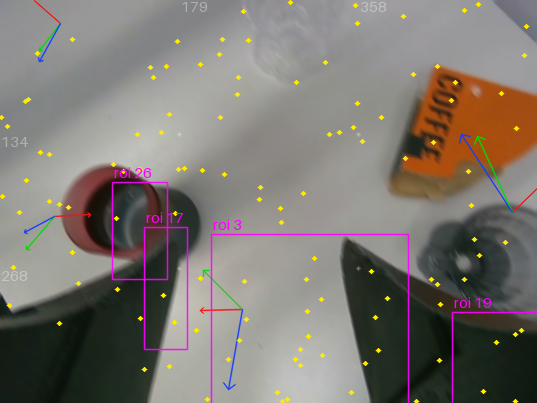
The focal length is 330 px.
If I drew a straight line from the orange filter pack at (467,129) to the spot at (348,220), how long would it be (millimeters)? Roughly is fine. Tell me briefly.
151 mm

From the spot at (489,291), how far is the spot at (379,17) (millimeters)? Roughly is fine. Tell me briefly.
It's about 349 mm.

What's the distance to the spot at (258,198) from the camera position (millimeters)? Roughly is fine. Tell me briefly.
386 mm, roughly.

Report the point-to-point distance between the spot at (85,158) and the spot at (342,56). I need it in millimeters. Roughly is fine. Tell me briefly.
Just about 344 mm.

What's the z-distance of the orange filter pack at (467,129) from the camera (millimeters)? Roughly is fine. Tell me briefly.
330 mm or so.

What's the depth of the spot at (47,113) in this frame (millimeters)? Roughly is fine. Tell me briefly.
The camera is 420 mm from the spot at (47,113).

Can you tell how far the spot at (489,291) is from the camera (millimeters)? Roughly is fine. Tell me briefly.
It's about 318 mm away.

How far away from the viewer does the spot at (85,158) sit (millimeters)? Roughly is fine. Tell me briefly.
406 mm.

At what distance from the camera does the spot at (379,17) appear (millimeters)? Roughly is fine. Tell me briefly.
It's about 422 mm away.

